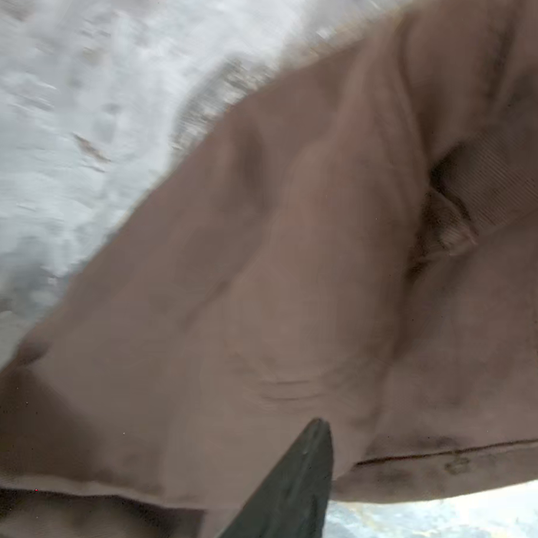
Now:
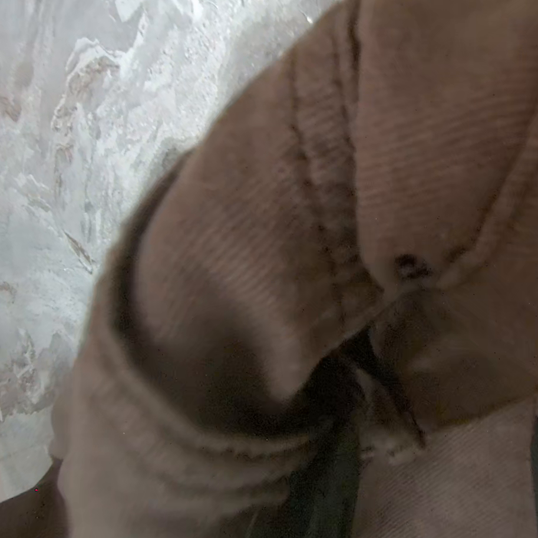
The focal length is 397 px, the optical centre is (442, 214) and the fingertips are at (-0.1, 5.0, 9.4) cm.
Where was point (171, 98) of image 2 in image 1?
[244, 19]
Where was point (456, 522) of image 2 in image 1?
[471, 325]
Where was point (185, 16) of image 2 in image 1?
out of view
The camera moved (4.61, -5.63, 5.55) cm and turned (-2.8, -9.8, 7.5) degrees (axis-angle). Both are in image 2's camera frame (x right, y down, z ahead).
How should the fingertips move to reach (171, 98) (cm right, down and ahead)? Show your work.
In image 1: (244, 19)
Lens distortion: small
Without the rotation = (244, 19) rotated by (2.8, 9.8, -7.5) degrees = (296, 32)
Disparity in x = 296 - 171 = 125 px
Pixels from centre = 296 - 442 = -146 px
Depth = (focal length * move right - pixels from centre * move ahead) / disparity = (397 * 4.61 - (-146) * 5.55) / 125 = (1830.17 - (-810.3)) / 125 = 2640.47 / 125 = 21.1 cm
Right of the camera: about -14.4 cm
Down from the camera: about -5.8 cm
From the fingertips = (right, down, depth) - fingertips = (-14.4, -5.8, 21.1) - (-0.1, 5.0, 9.4) = (-14.3, -10.8, 11.7) cm
Between the fingers? no
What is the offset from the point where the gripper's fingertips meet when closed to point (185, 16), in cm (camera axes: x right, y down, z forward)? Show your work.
In image 1: out of view, so can't triangulate
Depth: about 19.3 cm
Right of the camera: about -12.5 cm
Down from the camera: about -9.1 cm
From the fingertips = (right, down, depth) - fingertips = (-12.5, -9.1, 19.3) - (-0.1, 5.0, 9.4) = (-12.4, -14.1, 9.9) cm
Between the fingers? no
